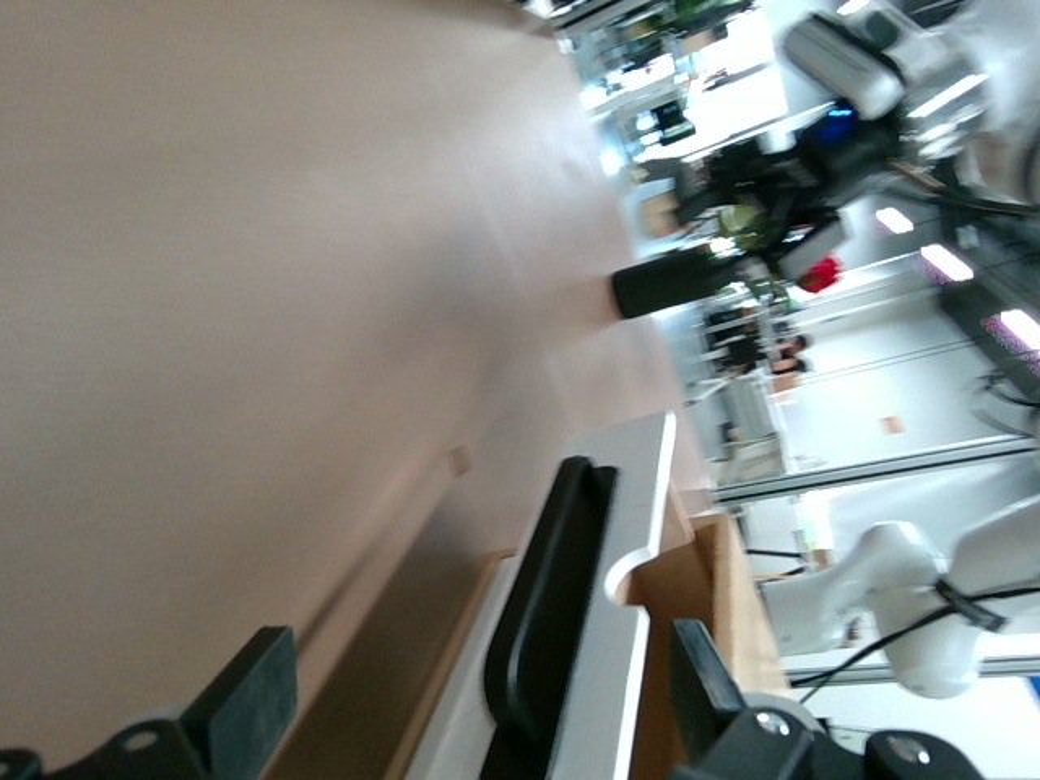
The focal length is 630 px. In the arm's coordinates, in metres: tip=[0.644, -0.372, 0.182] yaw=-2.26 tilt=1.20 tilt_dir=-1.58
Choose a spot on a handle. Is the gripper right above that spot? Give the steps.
Handle: pixel (543, 603)
Going straight down, the gripper lands at: (57, 683)
Gap right in the picture ≈ 0.098 m
Gap up in the picture ≈ 0.030 m
Picture right, in the arm's axes = (cos(yaw), sin(yaw)) = (cos(-2.26), sin(-2.26)) = (-0.636, -0.772)
Picture up, in the arm's axes = (-sin(yaw), cos(yaw)) = (0.772, -0.636)
Move = gap right × picture right + gap up × picture up = 0.098 × (-0.636, -0.772) + 0.030 × (0.772, -0.636) = (-0.039, -0.095) m
New position = tip + move = (0.644, -0.372) + (-0.039, -0.095) = (0.605, -0.467) m
Length of the move = √((-0.039)² + (-0.095)²) = 0.103 m
Lined up (within 0.02 m)? 0.103 ≥ 0.02, so no
